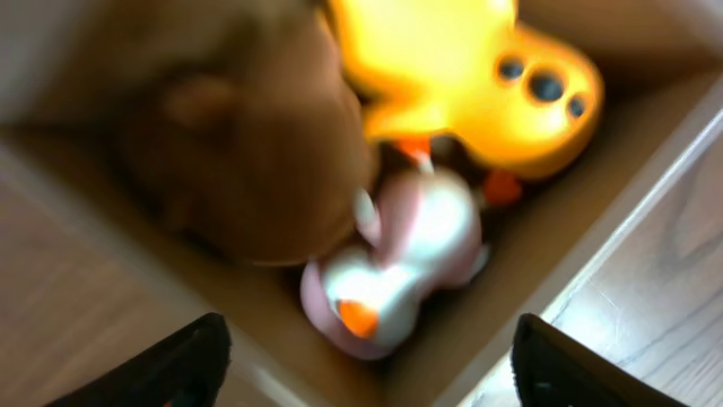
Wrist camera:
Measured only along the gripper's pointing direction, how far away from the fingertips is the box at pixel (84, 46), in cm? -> 7.5 cm
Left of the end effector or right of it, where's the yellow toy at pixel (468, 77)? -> right
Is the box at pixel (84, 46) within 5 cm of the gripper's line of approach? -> no
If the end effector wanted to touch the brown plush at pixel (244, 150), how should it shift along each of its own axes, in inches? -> 1.8 in to the left, 1.1 in up and 2.5 in forward
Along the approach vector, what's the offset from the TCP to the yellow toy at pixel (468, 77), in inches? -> 3.3 in
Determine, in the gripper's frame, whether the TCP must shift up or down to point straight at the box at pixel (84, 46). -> up
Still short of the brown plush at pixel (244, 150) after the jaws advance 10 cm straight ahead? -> no
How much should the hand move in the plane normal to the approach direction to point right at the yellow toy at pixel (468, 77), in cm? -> 4.2 cm to the right and 5.3 cm up
